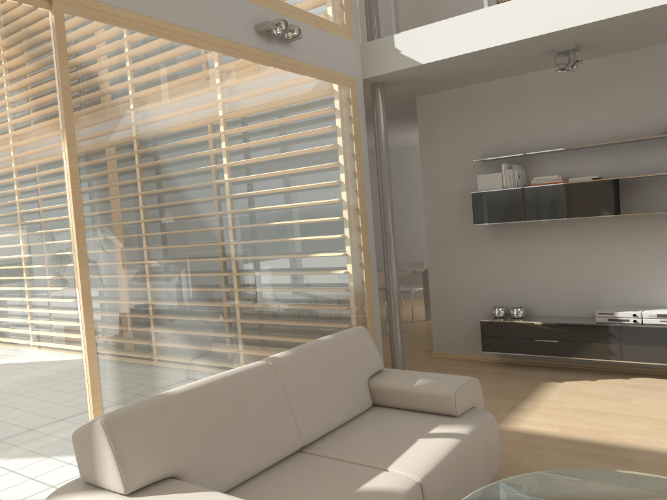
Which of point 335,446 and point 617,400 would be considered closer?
point 335,446

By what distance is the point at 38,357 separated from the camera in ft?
8.79

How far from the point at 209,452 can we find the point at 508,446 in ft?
6.90

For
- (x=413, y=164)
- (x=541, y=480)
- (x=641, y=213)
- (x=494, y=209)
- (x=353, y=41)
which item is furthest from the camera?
(x=413, y=164)

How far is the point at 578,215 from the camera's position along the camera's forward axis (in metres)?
4.85

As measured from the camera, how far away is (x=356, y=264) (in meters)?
4.84

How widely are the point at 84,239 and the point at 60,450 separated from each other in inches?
39.9

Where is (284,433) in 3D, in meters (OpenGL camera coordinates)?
(-0.22, -0.83, -2.61)

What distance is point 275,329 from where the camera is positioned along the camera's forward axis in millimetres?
3981

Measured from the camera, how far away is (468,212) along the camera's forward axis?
5.72 m

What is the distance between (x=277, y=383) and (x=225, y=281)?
1.09 metres

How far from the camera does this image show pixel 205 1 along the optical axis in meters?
3.57

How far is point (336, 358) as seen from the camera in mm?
3104

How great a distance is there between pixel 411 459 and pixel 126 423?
1204mm

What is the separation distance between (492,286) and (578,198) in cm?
123

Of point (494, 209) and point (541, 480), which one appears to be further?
point (494, 209)

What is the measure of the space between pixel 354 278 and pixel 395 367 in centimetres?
104

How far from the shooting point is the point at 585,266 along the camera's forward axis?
5130 millimetres

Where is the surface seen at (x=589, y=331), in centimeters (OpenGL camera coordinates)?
(216, -68, -487)

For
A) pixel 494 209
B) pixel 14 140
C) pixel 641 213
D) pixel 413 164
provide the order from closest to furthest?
pixel 14 140 < pixel 641 213 < pixel 494 209 < pixel 413 164

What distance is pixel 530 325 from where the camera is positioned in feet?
16.9

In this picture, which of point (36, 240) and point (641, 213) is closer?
point (36, 240)

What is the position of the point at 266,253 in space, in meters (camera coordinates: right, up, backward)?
(-0.46, -0.02, -3.94)
